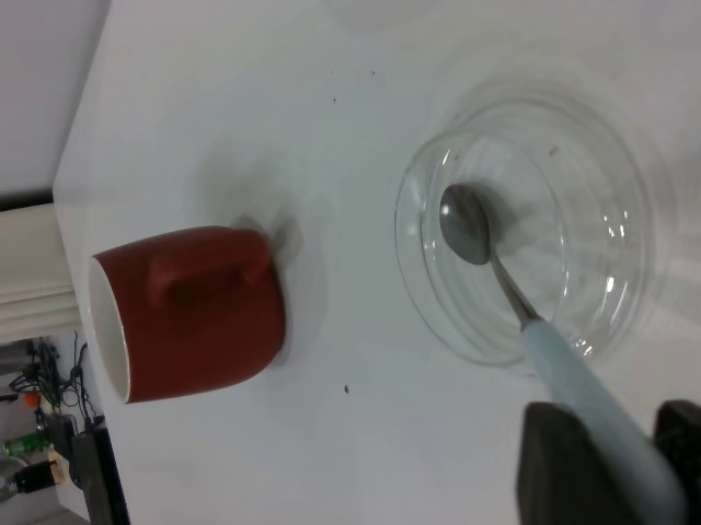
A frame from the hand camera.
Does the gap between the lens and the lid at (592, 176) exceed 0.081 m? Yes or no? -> yes
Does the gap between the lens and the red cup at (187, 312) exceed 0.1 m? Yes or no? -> yes
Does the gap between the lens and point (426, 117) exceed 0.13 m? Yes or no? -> yes
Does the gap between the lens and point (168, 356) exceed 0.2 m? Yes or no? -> yes
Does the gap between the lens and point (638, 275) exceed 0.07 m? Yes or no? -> yes
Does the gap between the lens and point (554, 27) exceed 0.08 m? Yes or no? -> yes
